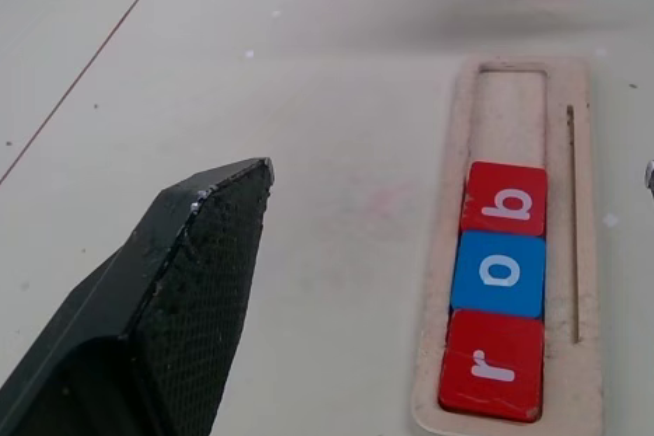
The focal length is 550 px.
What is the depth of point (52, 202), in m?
0.244
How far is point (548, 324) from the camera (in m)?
0.181
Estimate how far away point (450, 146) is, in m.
0.235
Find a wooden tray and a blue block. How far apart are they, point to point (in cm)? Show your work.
Wooden tray: pixel (520, 112), depth ≈ 24.3 cm
Blue block: pixel (499, 271), depth ≈ 19.3 cm
Difference across the image ≈ 6.1 cm
Depth difference = 24.3 − 19.3 = 5.0 cm
Distance = √(difference across the image² + depth difference²) = √(6.1² + 5.0²) = 7.9 cm
